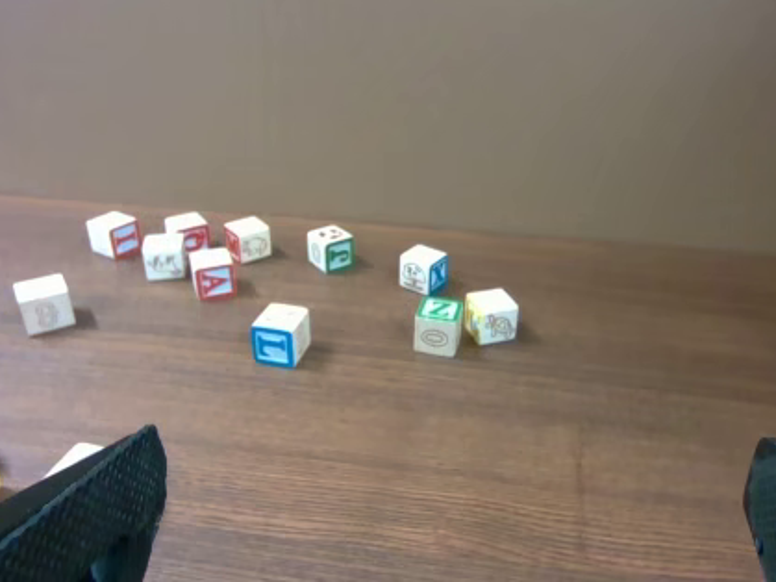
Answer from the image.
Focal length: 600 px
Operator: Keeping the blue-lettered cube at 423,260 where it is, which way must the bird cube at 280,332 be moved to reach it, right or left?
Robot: Right
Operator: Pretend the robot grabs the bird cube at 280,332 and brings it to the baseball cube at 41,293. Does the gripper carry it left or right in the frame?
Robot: Left
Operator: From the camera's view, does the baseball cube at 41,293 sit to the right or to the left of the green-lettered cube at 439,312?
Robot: Left
